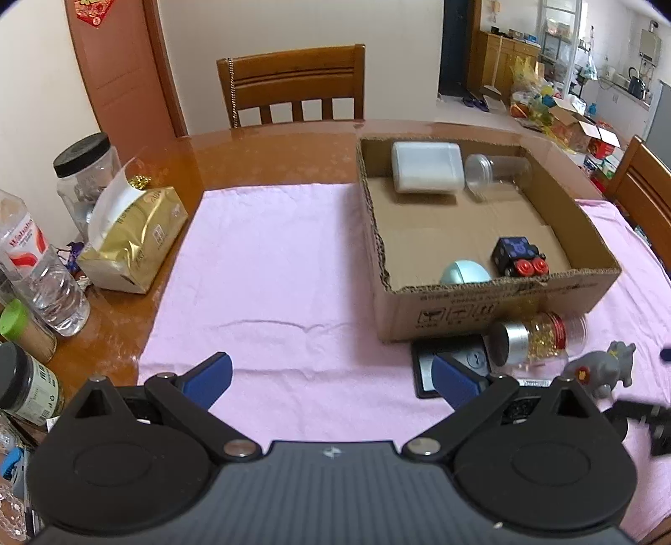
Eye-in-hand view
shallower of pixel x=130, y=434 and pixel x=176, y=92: Pixel x=130, y=434.
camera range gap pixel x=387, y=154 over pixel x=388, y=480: 12.9 inches.
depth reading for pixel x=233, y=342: 10.6 inches.
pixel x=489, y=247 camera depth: 12.3 inches.
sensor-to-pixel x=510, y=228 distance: 13.1 inches.
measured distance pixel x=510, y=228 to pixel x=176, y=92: 88.4 inches.
